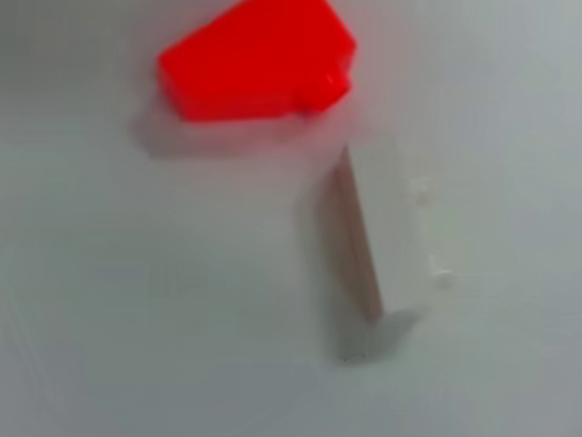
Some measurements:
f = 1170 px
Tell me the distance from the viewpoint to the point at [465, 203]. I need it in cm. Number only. 22.2
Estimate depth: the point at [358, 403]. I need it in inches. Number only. 8.4
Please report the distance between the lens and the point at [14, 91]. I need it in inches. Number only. 8.8
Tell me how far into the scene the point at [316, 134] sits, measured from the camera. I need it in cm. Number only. 22.3
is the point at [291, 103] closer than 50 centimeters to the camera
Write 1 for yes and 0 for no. 1
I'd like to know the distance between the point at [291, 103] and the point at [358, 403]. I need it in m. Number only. 0.056
